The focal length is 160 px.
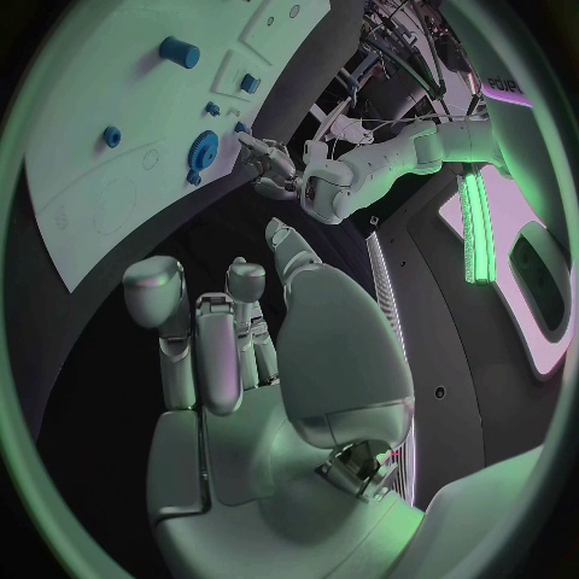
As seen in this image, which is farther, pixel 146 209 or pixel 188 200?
pixel 188 200

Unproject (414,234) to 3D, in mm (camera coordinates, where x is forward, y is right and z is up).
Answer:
(1831, 1831, 626)

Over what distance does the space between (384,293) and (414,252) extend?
24.25 inches

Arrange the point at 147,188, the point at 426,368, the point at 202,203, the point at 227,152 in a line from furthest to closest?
the point at 426,368 → the point at 202,203 → the point at 227,152 → the point at 147,188

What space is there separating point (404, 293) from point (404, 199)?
156.3 centimetres

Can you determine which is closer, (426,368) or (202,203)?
(202,203)

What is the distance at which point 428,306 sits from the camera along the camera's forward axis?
129.3 cm

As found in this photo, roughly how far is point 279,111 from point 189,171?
306 millimetres

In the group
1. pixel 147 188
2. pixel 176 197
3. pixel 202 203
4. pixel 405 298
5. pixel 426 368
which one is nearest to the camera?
pixel 147 188

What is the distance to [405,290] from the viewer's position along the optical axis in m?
1.629

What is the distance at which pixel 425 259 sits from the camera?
1536 millimetres

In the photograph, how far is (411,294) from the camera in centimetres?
152.9

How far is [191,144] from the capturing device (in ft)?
0.598

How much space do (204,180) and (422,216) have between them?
108.31 inches

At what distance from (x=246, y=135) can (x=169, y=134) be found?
0.154 meters

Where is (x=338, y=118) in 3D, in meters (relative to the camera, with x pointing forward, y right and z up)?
(1.200, 0.518, 1.329)

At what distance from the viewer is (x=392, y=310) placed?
65.92 inches

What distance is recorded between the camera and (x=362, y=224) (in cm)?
293.0

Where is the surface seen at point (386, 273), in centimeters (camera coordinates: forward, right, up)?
(201.3, 141.7, 18.6)

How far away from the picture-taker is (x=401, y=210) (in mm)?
2249

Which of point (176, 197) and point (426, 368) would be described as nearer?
point (176, 197)

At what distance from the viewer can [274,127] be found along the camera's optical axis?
1.342ft

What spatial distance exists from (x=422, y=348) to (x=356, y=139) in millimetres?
1745
